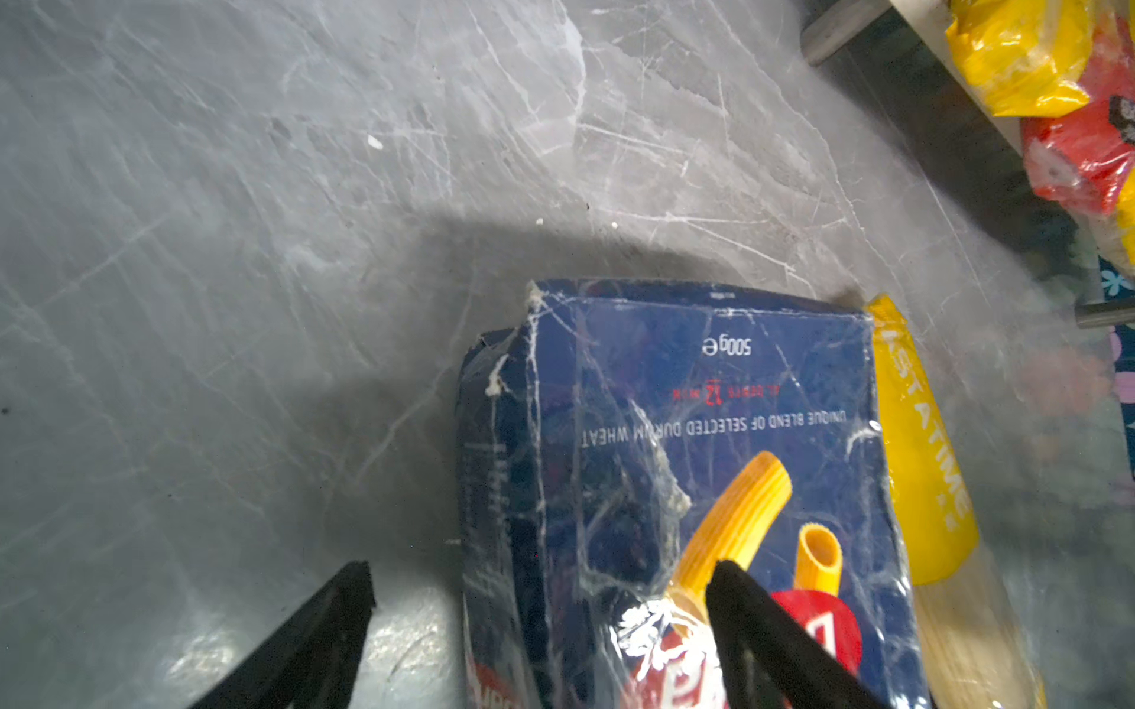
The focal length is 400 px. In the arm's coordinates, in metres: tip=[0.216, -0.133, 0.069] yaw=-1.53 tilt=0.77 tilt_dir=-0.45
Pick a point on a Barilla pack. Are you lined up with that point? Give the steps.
Barilla pack: at (668, 422)
Going straight down, the gripper lands at: (549, 580)
Error right in the image: about 0.034 m
Error up in the image: about 0.036 m
Image right, in the arm's axes = (cos(yaw), sin(yaw)) = (cos(-1.53), sin(-1.53)) = (0.041, -0.999)
Image up, in the arm's axes = (-sin(yaw), cos(yaw)) = (0.999, 0.041)
Move = error right * image right + error up * image up = 0.034 * (0.041, -0.999) + 0.036 * (0.999, 0.041) = (0.037, -0.032) m
Target = tip + move = (0.216, -0.133) + (0.037, -0.032) = (0.253, -0.165) m
Length of the move = sqrt(0.037^2 + (-0.032)^2) = 0.049 m
Lined up (within 0.02 m)? 0.049 >= 0.02, so no
